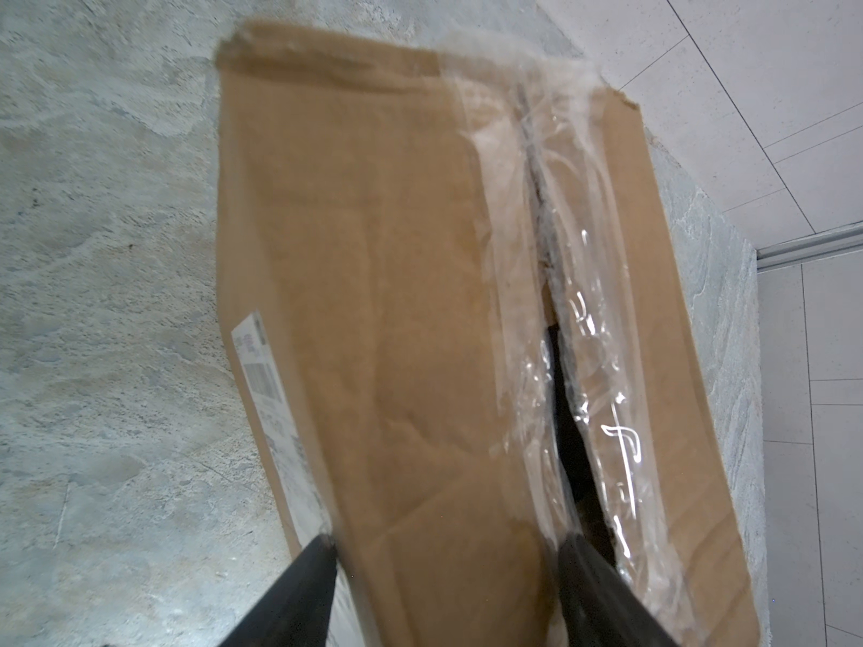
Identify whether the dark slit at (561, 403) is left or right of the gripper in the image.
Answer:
right
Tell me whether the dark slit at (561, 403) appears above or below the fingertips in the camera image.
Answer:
above
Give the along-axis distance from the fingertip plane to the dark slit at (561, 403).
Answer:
0.6 inches
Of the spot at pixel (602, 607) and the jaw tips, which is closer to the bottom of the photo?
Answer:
the spot at pixel (602, 607)
